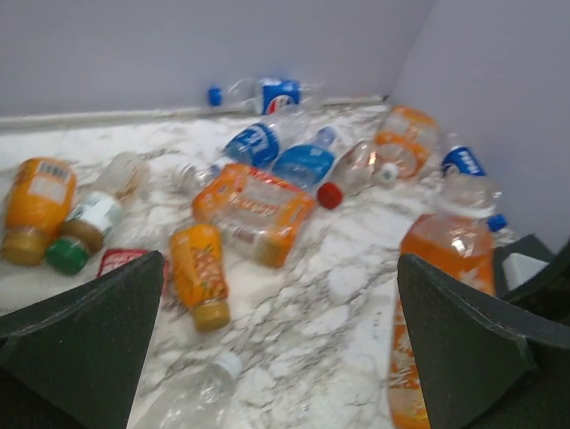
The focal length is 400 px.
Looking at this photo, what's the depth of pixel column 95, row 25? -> That's 21.4 inches.
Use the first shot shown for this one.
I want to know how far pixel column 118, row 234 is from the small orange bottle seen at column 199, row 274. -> Approximately 5.6 inches.
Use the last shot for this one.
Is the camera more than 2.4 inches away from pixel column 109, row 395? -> Yes.
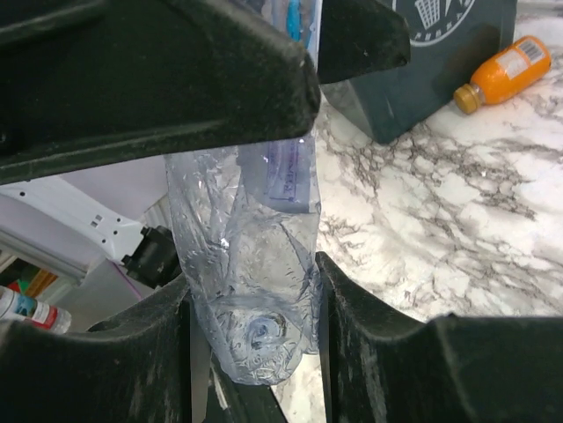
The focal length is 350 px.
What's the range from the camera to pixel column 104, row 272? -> Somewhere near 30.0 inches.
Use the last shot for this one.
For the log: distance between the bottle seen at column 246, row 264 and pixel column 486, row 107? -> Around 21.8 inches.
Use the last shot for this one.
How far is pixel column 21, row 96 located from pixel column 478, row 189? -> Approximately 19.5 inches.
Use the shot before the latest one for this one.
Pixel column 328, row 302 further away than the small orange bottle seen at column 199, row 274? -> Yes.
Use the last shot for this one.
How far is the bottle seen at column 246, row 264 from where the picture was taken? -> Around 4.1 inches.
